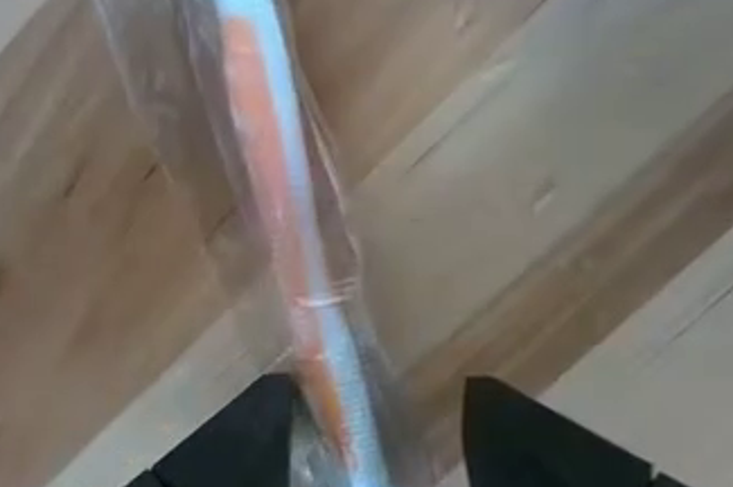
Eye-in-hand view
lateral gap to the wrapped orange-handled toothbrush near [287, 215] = Left 1.3 cm.
